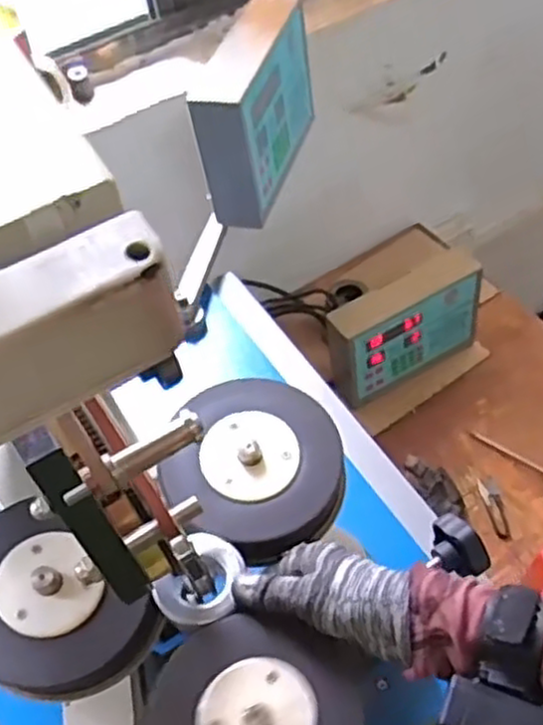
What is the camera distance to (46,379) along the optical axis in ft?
0.58

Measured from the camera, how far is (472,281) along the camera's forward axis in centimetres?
103.3

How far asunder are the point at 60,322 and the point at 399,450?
88.9 cm

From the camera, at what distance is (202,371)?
85.9cm

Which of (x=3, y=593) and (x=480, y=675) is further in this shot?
(x=3, y=593)

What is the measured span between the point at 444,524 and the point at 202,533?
0.869ft

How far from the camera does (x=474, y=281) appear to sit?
1.03m

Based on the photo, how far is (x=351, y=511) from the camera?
0.75m

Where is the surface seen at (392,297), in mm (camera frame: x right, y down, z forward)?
(163, -81, 990)

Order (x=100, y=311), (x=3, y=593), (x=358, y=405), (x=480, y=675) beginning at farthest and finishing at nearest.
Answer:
(x=358, y=405)
(x=3, y=593)
(x=480, y=675)
(x=100, y=311)

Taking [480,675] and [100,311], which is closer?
[100,311]

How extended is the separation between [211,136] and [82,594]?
515mm

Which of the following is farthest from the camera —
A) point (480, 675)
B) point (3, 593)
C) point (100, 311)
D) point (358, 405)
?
point (358, 405)

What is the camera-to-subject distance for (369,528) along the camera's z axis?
2.416 ft

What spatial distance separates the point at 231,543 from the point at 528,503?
0.59 metres

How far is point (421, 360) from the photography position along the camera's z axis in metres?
1.07

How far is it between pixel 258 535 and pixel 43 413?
13.09 inches

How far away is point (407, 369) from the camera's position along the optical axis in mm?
1057

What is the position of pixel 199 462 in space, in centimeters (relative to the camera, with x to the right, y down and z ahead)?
(-5.1, 7.4, 52.1)

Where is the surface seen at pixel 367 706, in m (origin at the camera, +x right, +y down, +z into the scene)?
(0.097, 0.350, 0.684)

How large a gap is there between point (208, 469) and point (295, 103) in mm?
569

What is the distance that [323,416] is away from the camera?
21.30 inches

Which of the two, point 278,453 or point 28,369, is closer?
point 28,369
